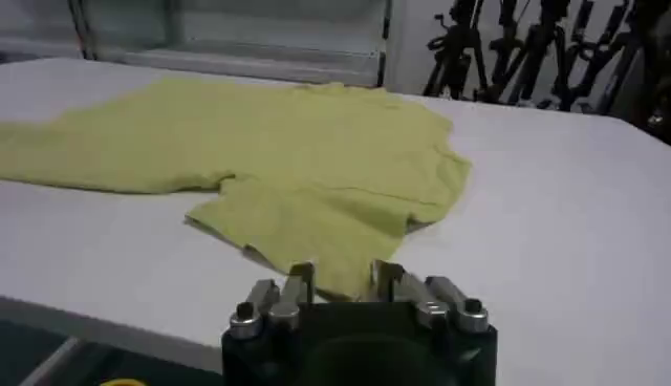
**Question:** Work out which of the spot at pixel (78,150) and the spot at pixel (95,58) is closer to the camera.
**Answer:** The spot at pixel (78,150)

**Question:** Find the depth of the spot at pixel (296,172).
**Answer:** Approx. 0.344m

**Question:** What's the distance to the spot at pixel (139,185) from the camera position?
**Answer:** Approx. 0.305m

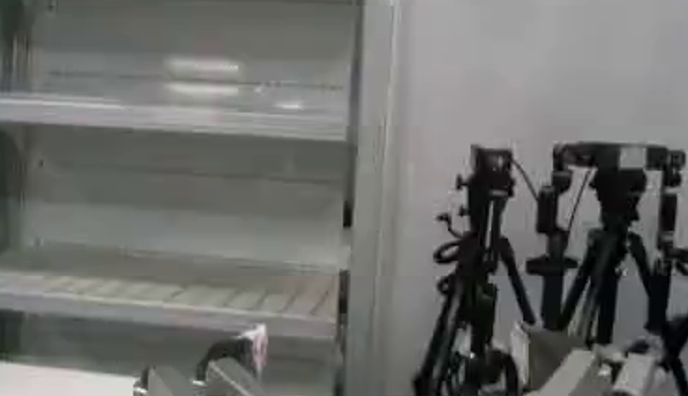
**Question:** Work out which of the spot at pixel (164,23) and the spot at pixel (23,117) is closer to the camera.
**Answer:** The spot at pixel (23,117)

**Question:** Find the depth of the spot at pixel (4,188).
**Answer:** Approx. 1.591m

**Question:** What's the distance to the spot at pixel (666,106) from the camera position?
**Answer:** Approx. 1.542m

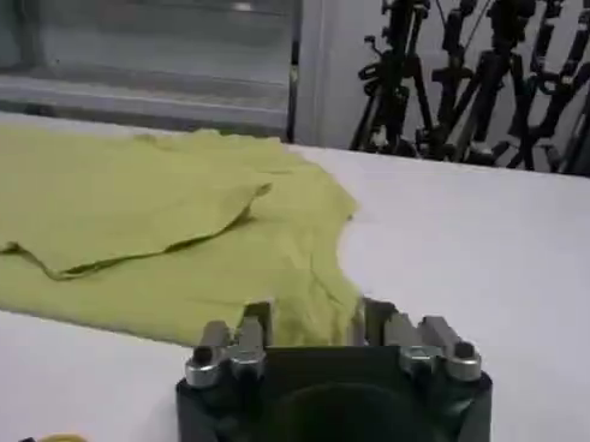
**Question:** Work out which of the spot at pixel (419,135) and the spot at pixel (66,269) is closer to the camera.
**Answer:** The spot at pixel (66,269)

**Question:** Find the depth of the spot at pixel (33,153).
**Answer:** Approx. 0.431m

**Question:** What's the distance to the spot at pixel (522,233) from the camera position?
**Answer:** Approx. 0.336m

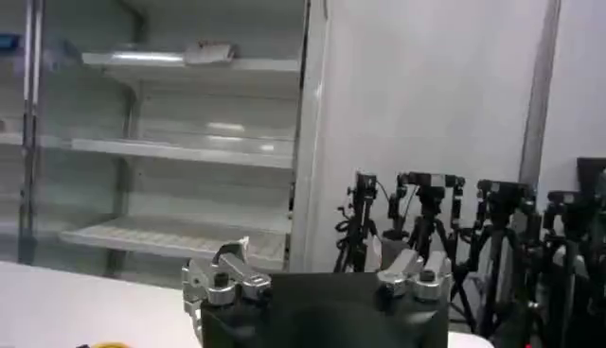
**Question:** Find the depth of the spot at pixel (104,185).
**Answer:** Approx. 1.450m

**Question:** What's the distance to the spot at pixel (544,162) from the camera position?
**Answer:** Approx. 1.550m

